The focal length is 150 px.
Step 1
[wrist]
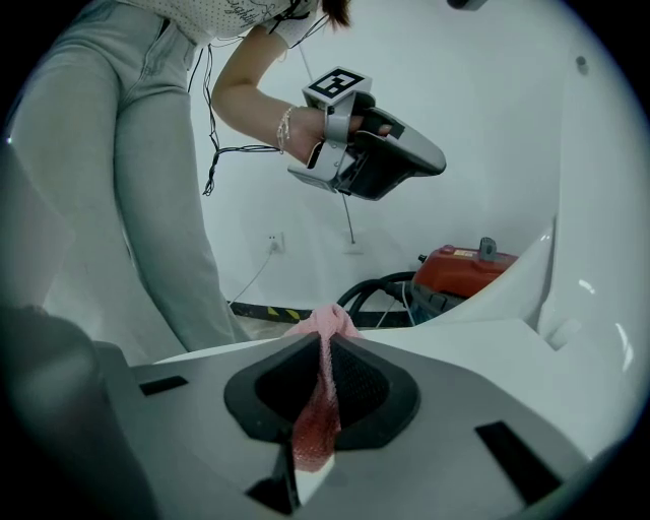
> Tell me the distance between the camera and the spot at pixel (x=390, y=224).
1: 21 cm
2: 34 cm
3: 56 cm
3
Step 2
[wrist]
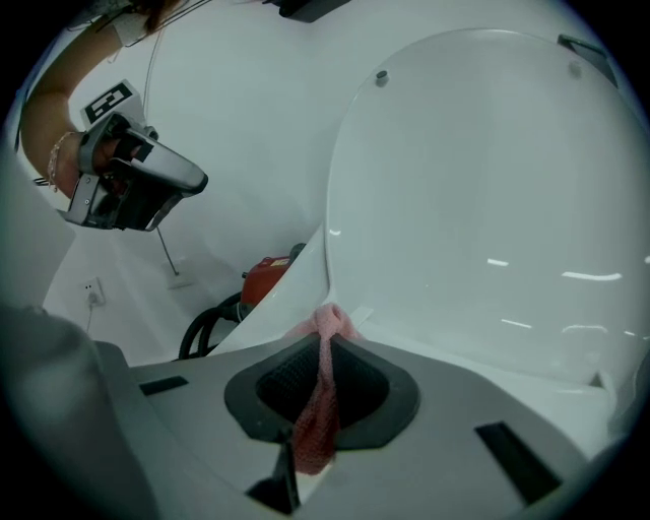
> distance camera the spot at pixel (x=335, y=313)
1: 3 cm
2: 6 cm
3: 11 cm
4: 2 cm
3
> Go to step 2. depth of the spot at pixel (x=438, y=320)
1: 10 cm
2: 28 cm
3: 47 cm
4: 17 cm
1
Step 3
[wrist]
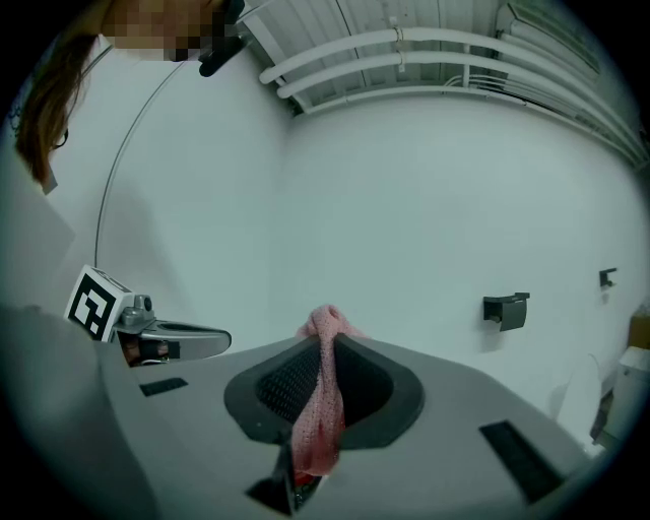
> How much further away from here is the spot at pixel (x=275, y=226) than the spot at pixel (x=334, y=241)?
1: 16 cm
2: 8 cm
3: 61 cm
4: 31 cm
1
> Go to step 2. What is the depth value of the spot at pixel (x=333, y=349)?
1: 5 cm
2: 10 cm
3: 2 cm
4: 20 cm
2
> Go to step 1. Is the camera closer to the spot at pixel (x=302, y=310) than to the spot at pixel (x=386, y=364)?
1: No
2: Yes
1
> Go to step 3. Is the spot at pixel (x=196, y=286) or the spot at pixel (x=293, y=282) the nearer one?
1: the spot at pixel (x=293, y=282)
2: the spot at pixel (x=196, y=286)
2
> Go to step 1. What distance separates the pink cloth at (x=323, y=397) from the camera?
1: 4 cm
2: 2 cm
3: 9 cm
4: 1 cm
3
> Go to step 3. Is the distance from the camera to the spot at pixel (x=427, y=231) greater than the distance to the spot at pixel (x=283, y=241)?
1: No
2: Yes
1
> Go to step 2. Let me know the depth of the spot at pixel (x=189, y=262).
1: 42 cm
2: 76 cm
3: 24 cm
1
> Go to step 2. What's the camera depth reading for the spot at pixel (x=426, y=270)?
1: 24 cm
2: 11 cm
2
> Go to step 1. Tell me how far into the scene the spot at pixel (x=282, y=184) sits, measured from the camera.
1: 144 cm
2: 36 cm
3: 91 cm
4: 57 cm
4
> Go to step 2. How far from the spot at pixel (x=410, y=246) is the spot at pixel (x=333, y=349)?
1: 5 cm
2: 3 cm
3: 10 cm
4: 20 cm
3
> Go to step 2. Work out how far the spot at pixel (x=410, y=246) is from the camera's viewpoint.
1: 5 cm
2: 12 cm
2
